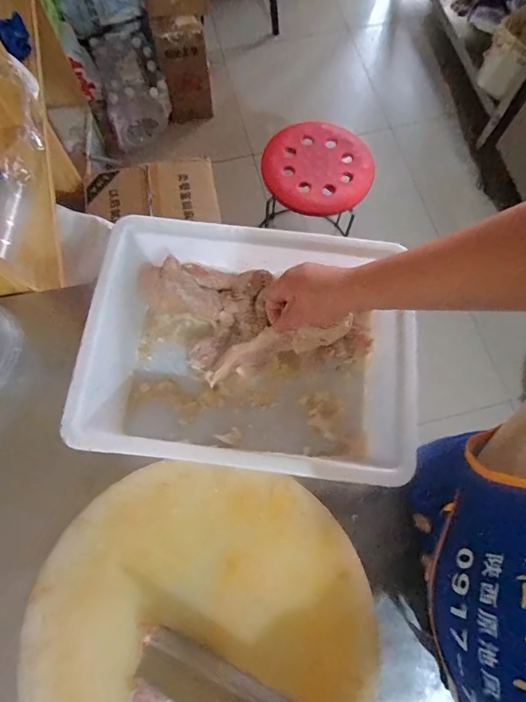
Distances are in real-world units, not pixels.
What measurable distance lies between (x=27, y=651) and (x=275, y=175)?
108.5 cm

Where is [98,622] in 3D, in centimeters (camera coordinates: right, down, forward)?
(-19.7, 32.4, 49.2)

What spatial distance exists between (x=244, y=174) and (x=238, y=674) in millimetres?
1461

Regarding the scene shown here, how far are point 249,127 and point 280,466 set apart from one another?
1.630 meters

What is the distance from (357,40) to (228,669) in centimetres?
222.2

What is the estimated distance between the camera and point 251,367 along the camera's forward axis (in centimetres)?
62.3

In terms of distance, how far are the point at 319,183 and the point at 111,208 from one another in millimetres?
560

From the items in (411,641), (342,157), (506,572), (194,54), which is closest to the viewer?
(506,572)

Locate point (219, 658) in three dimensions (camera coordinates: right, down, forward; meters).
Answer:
(-0.050, 0.347, 0.467)

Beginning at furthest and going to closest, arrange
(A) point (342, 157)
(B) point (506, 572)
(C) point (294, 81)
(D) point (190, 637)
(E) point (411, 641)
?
1. (C) point (294, 81)
2. (A) point (342, 157)
3. (E) point (411, 641)
4. (D) point (190, 637)
5. (B) point (506, 572)

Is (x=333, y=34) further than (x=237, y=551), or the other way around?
(x=333, y=34)

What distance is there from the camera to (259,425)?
0.617 metres

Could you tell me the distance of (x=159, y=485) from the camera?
534mm

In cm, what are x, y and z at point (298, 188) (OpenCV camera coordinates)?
(9.6, -44.3, 112.9)

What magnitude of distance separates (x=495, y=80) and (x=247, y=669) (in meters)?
1.906

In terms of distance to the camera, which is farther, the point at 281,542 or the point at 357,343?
the point at 357,343

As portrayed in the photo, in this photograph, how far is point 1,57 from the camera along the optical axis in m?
0.785

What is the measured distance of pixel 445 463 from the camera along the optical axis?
0.511m

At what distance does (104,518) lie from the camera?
51.8 cm

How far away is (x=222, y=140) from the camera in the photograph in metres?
1.719

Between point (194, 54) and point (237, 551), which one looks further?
point (194, 54)

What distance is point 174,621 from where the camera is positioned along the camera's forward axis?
0.483 meters

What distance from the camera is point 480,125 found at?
1634mm
